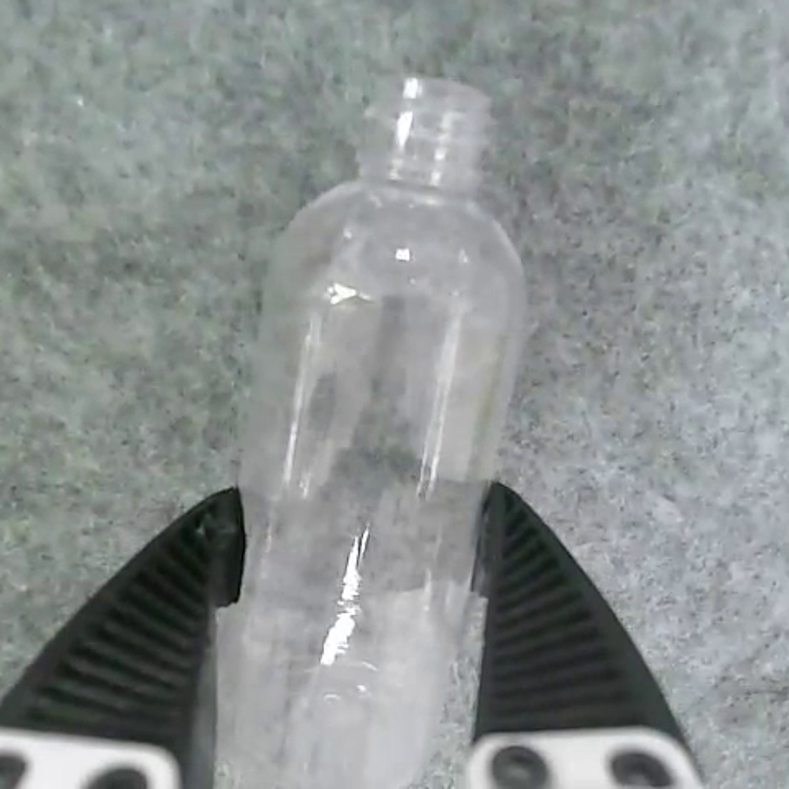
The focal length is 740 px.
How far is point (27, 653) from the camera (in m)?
0.142
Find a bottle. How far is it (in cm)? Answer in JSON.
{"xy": [393, 311], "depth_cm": 12.9}
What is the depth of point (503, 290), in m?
0.136
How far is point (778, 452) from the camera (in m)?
0.166
